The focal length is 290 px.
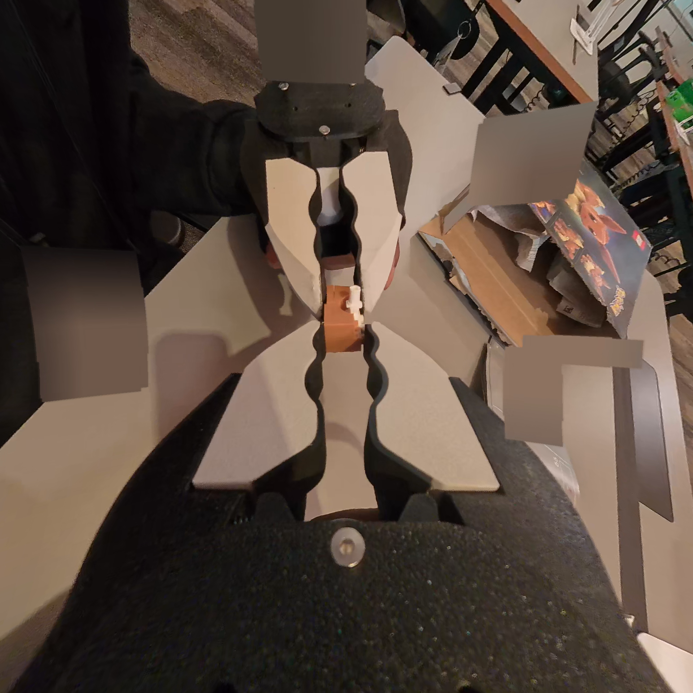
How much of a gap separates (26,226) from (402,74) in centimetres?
53.7

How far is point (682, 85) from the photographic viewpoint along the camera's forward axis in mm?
2395

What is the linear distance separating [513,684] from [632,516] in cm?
51.3

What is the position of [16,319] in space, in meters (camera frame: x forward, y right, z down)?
(0.171, -0.195, -0.016)

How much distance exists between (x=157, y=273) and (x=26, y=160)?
10.8cm

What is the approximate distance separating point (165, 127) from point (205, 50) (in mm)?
1776

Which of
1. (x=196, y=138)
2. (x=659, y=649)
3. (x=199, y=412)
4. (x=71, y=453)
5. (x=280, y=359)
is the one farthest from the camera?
(x=659, y=649)

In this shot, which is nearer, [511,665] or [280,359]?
[511,665]

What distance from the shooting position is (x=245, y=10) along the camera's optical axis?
161.2 centimetres

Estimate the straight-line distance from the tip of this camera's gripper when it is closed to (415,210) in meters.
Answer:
0.299

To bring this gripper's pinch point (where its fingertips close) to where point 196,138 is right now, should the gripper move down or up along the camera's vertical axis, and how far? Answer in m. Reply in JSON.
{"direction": "up", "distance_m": 0.165}

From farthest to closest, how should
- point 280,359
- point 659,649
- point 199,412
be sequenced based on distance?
point 659,649 > point 280,359 > point 199,412

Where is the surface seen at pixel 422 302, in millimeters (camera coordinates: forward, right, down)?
(331, 86, -50)

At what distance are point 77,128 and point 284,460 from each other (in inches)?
10.74

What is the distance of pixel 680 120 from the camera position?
2.364 meters

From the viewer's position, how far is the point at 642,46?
113.76 inches

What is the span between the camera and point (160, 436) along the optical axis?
0.634 feet

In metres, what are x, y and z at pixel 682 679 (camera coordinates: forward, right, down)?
(0.321, 0.371, 0.367)

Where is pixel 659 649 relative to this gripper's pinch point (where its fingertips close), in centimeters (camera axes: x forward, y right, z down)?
(17.6, 34.4, 34.2)

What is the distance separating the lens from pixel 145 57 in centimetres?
124.2

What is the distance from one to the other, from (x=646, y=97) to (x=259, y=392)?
546.3cm

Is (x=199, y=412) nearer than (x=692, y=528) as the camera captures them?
Yes

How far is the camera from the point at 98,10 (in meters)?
0.186

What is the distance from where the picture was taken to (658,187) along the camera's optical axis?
2.382m

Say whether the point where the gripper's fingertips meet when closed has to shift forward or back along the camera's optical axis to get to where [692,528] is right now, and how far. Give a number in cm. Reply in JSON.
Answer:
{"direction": "forward", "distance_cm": 27.9}

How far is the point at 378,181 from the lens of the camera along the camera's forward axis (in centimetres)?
15.5

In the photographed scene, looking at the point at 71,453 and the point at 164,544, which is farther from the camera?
the point at 71,453
